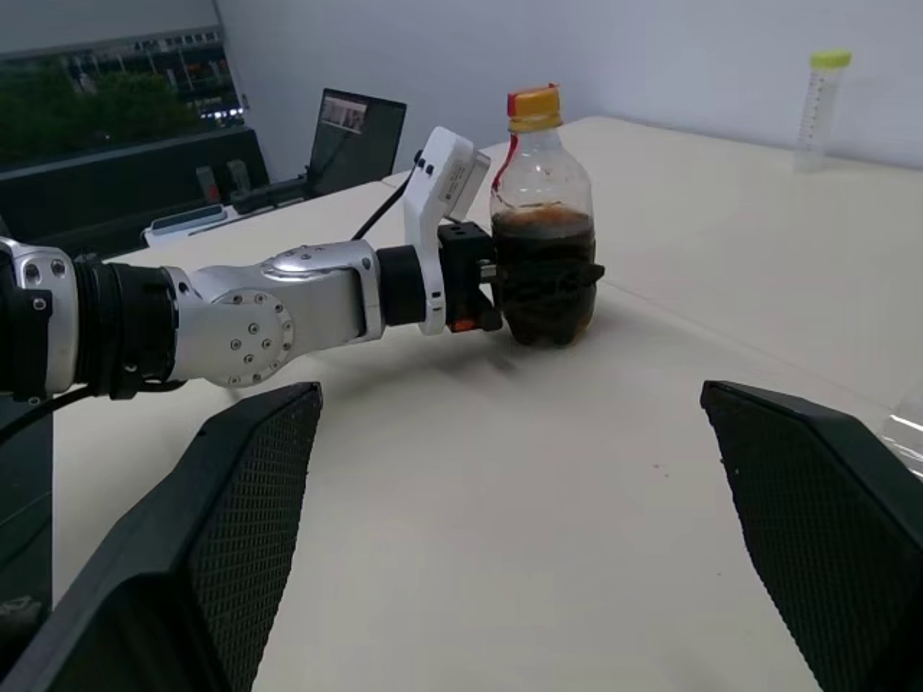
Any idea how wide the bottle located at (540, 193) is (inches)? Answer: 2.4
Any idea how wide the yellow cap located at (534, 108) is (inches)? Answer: 1.1
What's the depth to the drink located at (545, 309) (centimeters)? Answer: 35.3
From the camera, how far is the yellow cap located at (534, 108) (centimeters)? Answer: 31.5
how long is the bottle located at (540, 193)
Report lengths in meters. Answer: 0.150
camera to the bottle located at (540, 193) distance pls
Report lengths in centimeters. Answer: 32.9
